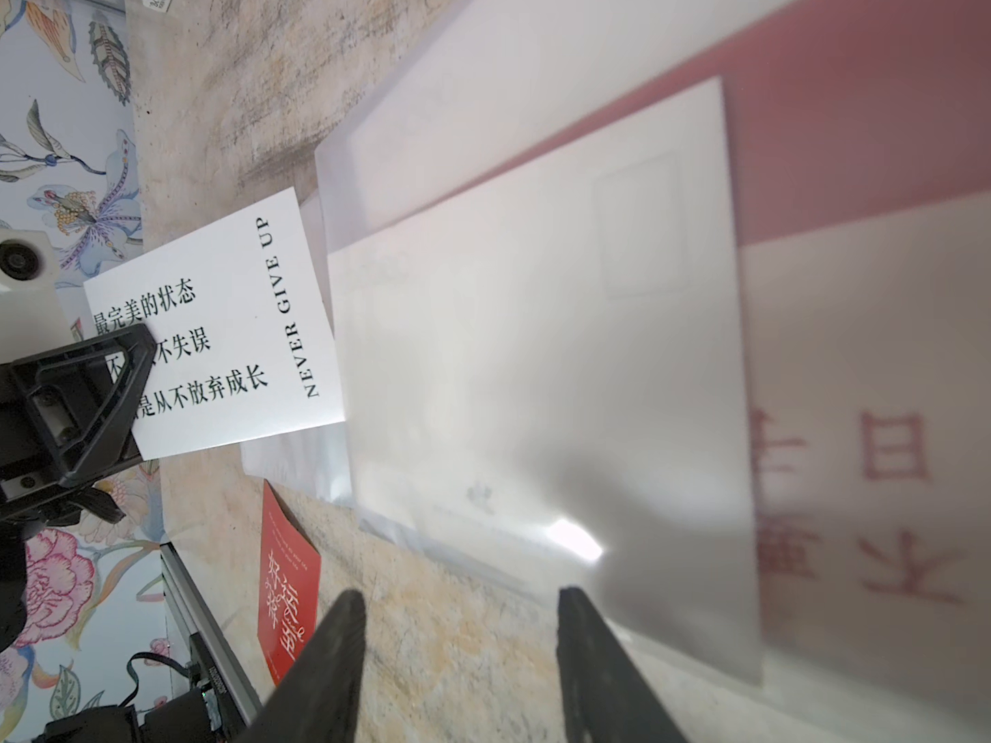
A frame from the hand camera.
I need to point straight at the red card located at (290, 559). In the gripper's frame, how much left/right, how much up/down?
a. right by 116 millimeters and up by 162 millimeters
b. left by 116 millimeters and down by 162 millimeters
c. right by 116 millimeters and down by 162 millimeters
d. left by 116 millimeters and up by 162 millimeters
b
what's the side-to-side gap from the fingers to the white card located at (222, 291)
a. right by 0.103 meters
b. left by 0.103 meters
b
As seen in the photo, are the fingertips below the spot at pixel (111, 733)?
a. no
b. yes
a
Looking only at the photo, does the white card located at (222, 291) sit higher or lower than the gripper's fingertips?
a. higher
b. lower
a
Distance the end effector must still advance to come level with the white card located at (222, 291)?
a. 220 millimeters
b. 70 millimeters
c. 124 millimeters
c
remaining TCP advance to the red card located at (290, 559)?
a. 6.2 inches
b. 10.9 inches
a
